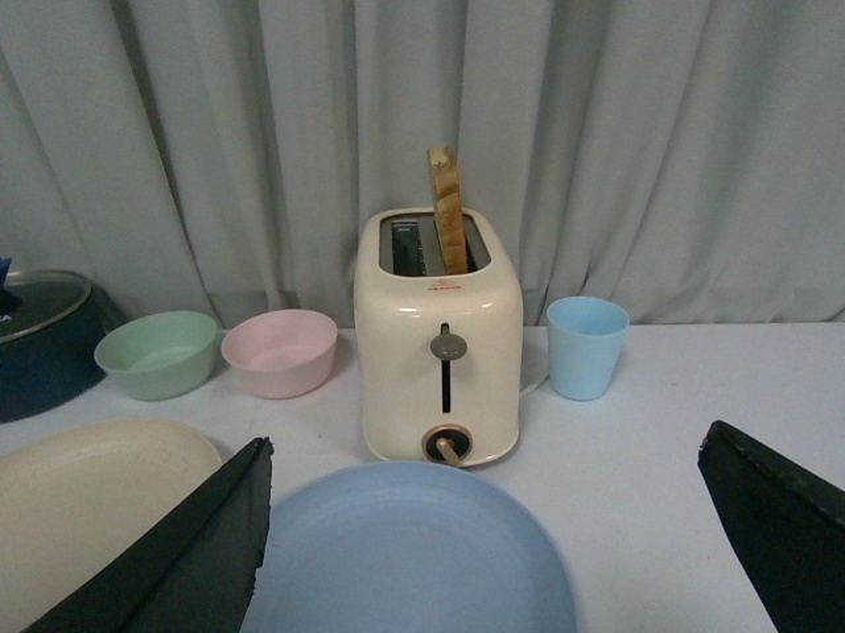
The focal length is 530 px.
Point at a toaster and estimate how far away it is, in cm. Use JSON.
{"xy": [398, 331], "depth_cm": 36.6}
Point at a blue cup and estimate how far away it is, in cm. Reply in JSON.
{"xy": [588, 344], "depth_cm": 47.2}
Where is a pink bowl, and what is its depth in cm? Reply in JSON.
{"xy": [279, 351], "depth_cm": 58.6}
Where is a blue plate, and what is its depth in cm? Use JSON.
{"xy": [408, 554], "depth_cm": 36.3}
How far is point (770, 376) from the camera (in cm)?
54.4
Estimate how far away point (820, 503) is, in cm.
7.4
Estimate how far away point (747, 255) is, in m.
0.571
